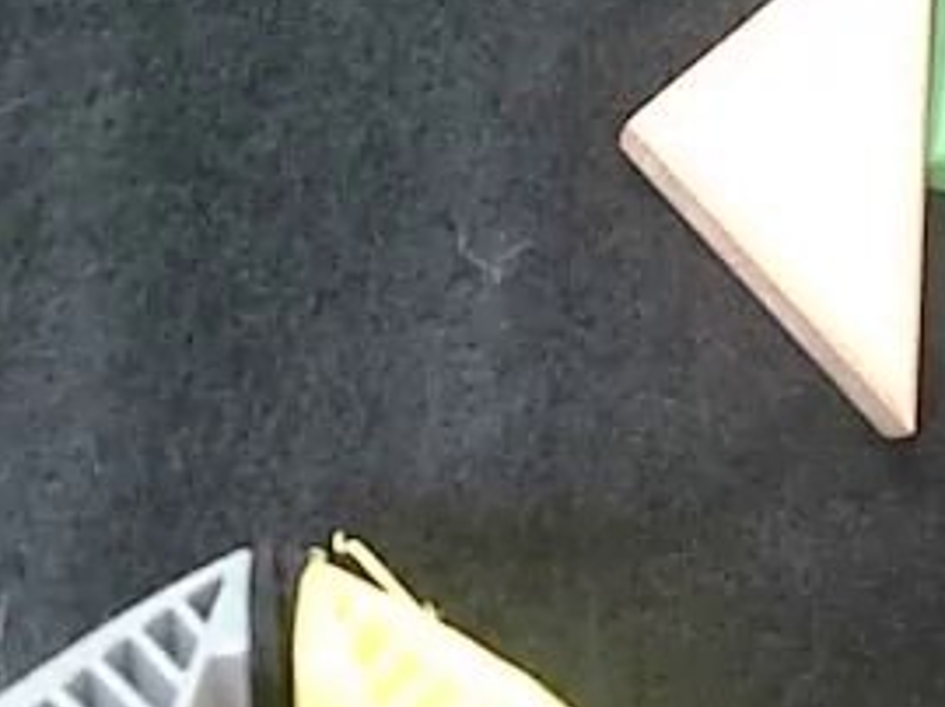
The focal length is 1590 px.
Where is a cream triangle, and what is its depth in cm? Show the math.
Position in the image: (817, 183)
Opposite edges: (620, 145), (921, 154)
Apparent size = √((921 − 620)² + (154 − 145)²) = 301 px
Real size ≈ 2.6 cm
Distance from the camera = focal length × real size / apparent size = 1590 × 2.6 / 301 = 13.7 cm
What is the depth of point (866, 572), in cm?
13.8
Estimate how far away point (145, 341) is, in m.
0.139
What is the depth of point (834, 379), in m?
0.139
